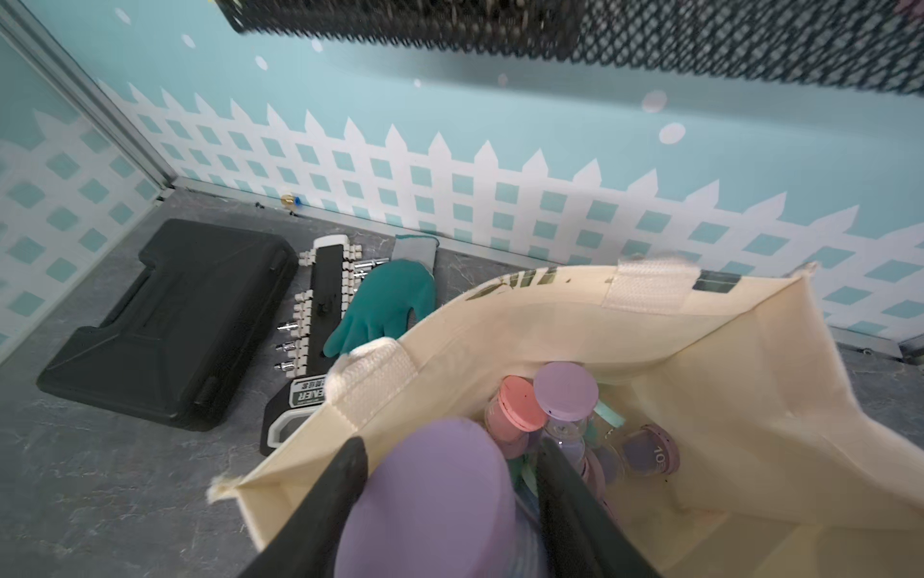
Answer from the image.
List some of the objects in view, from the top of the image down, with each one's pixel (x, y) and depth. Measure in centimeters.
1. teal glove: [383, 302]; 42.4 cm
2. black plastic tool case: [175, 348]; 35.8 cm
3. pink lid jar: [515, 411]; 25.1 cm
4. beige fabric bag: [782, 471]; 18.5 cm

